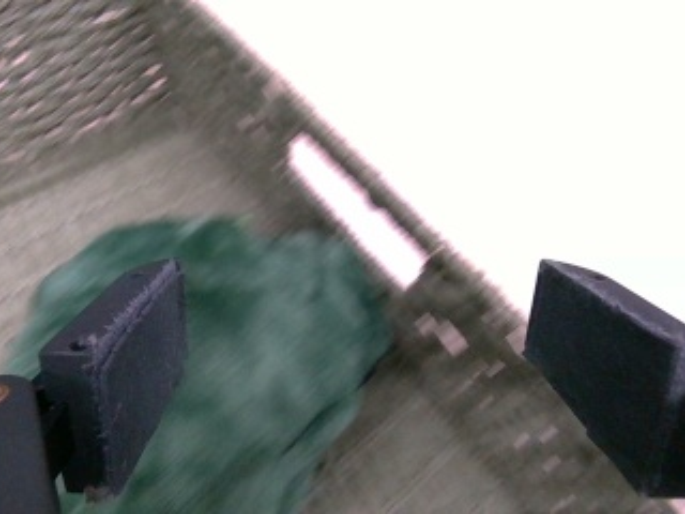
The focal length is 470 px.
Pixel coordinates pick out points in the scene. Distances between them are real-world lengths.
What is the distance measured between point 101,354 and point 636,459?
0.08m

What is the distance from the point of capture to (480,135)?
1.124ft

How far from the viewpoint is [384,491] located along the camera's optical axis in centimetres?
21.8

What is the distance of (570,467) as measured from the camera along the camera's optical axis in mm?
169

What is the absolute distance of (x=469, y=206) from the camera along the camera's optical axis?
0.31 meters

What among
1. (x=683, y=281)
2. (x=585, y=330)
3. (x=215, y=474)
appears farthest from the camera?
(x=683, y=281)

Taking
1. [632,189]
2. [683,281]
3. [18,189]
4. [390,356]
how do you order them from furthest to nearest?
[632,189] → [683,281] → [18,189] → [390,356]

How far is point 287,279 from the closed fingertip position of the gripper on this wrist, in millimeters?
98

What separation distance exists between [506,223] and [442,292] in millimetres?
156

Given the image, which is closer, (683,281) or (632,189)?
(683,281)

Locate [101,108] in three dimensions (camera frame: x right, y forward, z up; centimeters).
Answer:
(-15.3, 28.6, 9.5)

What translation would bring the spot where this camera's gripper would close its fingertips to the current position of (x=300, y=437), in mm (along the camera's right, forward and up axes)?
(-20, 75, -66)

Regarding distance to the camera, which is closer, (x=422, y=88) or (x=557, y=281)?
(x=557, y=281)

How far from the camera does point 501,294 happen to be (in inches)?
5.80

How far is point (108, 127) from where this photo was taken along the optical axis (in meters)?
0.30

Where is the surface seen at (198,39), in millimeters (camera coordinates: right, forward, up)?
(-70, 219, 105)

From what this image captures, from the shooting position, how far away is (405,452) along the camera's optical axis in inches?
8.95

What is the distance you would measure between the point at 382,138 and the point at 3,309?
0.836 ft

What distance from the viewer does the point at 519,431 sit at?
0.18 m

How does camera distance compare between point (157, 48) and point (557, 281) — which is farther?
point (157, 48)

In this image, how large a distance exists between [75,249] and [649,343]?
0.882 ft

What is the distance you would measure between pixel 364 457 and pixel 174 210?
0.571ft

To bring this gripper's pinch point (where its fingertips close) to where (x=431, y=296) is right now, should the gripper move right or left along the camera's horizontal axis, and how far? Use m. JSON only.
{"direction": "right", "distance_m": 0.030}

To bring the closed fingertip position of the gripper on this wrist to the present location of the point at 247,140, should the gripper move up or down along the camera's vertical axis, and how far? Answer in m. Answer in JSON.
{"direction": "up", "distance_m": 0.069}

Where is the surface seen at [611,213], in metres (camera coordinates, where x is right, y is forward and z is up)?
(0.179, 0.320, 0.029)

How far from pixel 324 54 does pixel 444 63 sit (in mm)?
97

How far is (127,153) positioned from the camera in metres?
0.29
